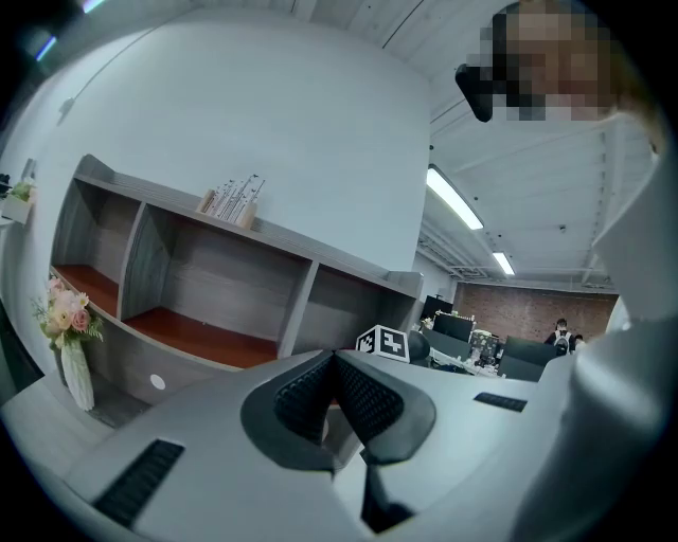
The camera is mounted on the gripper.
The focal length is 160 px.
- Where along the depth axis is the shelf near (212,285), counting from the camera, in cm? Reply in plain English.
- The estimated depth of the shelf near (212,285) from the camera is 29.9 centimetres.
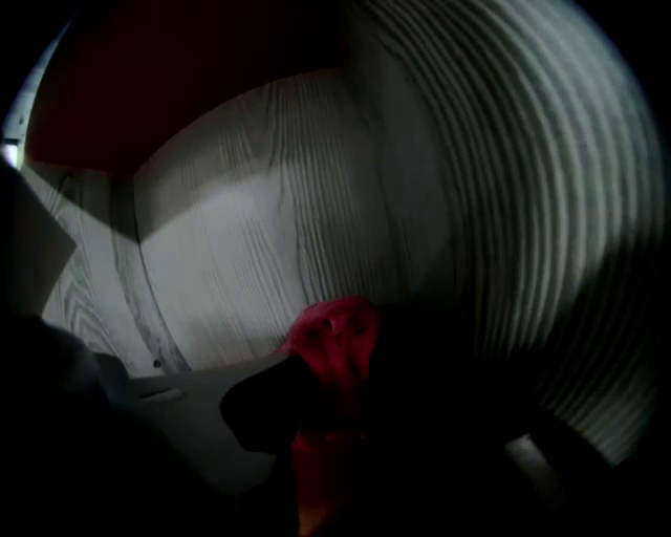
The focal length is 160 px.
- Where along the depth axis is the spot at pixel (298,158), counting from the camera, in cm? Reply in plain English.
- The estimated depth of the spot at pixel (298,158) from the camera is 9.0 centimetres.
